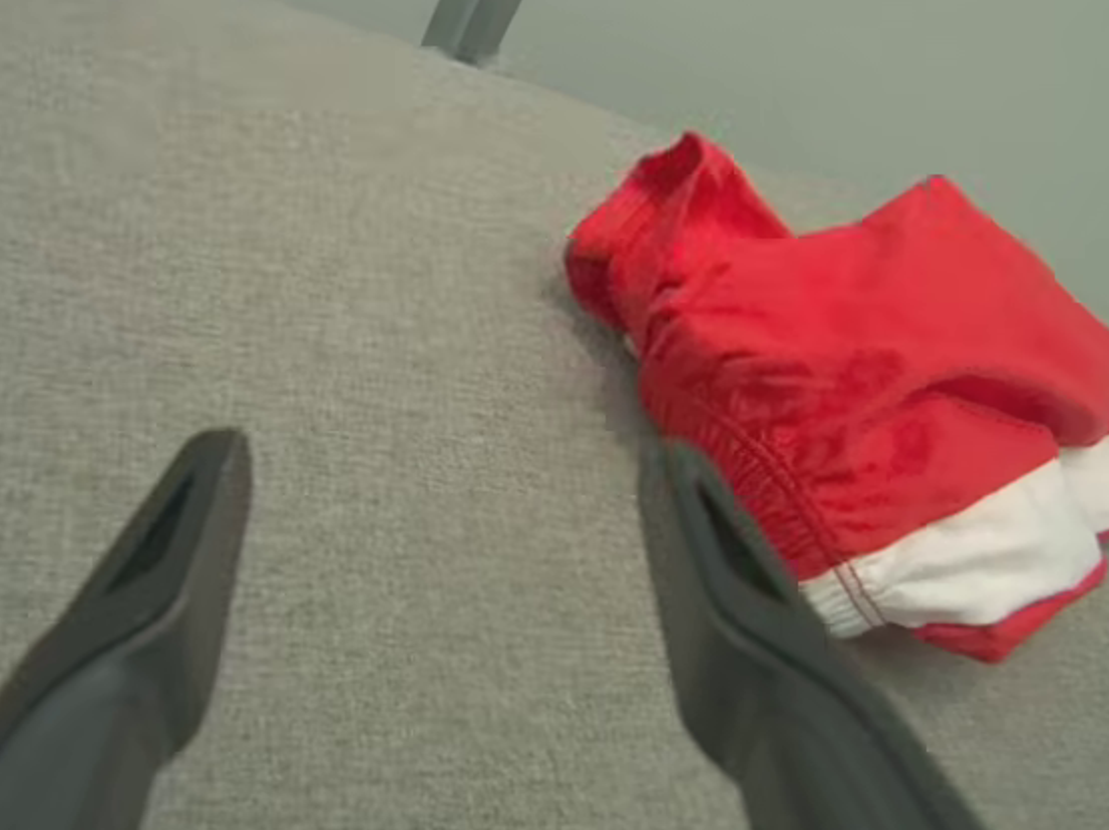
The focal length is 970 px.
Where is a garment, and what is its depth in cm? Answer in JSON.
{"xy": [877, 389], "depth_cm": 24.6}
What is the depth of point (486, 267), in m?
0.314
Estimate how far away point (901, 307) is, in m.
0.279
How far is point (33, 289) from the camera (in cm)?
23.4
